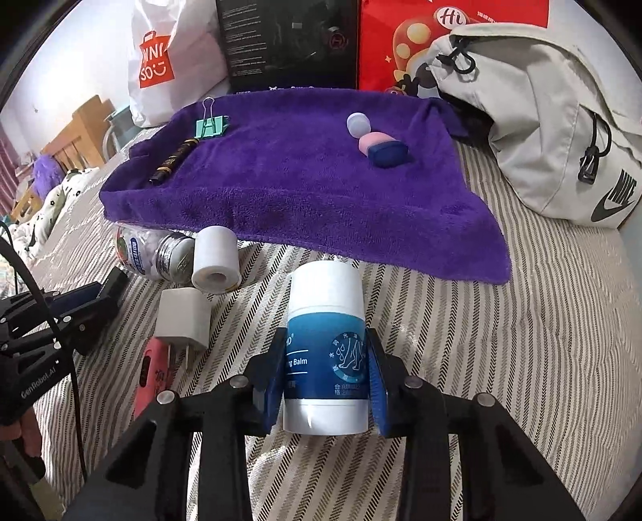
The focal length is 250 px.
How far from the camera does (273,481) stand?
0.282ft

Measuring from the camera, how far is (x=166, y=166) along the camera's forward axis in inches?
8.19

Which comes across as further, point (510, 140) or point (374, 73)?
point (374, 73)

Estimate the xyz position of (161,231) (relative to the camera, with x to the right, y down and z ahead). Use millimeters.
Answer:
(-107, -27, 133)

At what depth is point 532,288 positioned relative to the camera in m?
0.133

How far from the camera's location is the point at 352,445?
0.097 metres

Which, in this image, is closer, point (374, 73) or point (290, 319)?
point (290, 319)

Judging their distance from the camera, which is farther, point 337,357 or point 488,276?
point 488,276

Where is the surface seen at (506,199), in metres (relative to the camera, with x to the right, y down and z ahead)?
(0.171, -0.070, 0.181)

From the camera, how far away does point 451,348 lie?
11.9 centimetres

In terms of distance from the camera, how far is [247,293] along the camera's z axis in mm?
142

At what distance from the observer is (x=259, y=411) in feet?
0.214

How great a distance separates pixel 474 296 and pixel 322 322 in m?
0.101

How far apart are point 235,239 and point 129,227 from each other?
0.282ft

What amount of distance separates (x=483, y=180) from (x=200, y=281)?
25.5 cm

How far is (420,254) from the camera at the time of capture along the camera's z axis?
0.134 metres

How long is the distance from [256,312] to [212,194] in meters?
0.079

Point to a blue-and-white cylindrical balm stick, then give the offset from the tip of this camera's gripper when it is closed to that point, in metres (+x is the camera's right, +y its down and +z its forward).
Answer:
(326,353), offset (-0.001, -0.007, -0.041)
